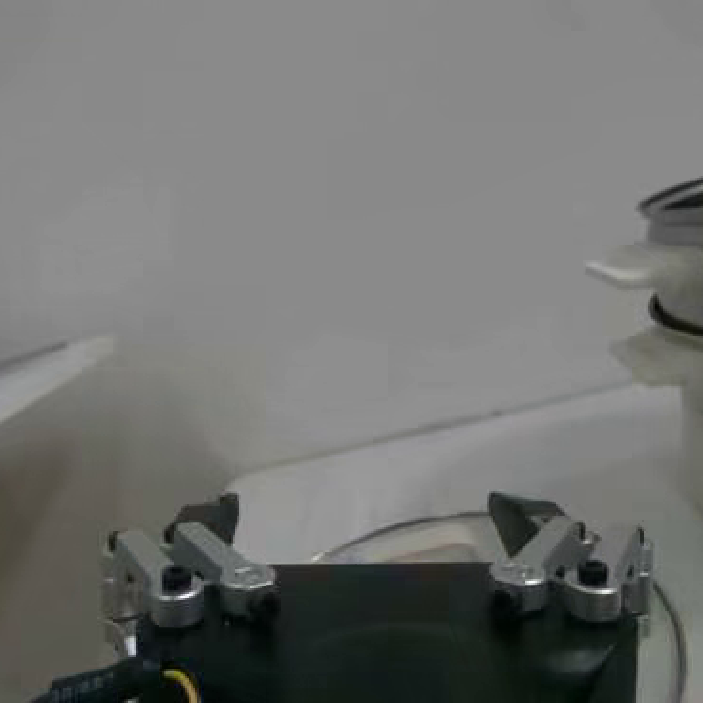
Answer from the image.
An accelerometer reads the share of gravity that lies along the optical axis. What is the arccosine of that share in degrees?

Approximately 77 deg

